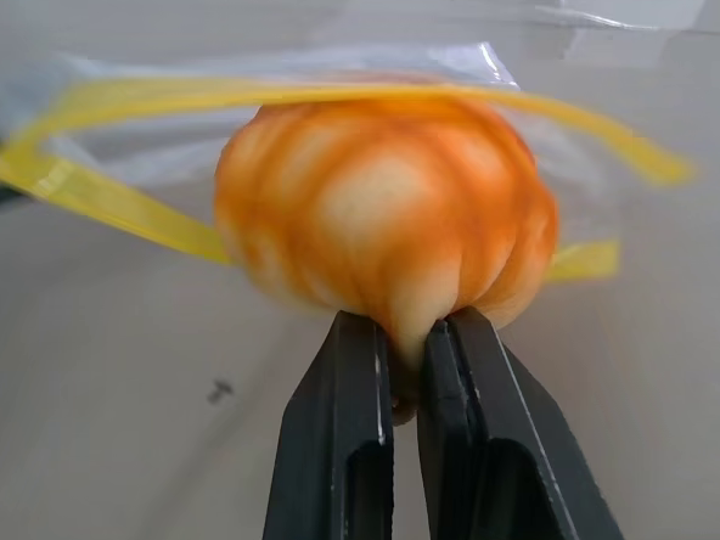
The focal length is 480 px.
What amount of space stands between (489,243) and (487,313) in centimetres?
1.5

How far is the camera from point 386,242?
71 millimetres

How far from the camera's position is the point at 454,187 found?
73 mm

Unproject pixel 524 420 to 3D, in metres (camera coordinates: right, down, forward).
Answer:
(0.021, 0.019, 0.061)

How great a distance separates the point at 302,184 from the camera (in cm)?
7.8

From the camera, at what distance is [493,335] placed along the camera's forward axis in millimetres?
70

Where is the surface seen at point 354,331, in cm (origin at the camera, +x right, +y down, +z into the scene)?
(-0.1, 0.9, 7.1)

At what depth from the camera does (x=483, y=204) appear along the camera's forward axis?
75 mm

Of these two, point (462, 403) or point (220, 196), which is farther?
point (220, 196)

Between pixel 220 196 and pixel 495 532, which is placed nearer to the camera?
pixel 495 532

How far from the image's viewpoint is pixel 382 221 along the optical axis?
0.07 metres

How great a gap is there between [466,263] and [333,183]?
0.079ft

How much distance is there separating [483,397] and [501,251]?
2.6cm

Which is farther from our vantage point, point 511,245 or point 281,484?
point 511,245

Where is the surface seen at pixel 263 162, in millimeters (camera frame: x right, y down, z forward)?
(-17, -19, 83)

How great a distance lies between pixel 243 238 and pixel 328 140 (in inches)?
0.95

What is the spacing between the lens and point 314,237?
0.251 ft

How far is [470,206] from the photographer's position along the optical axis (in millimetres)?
74

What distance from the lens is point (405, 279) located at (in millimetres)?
70
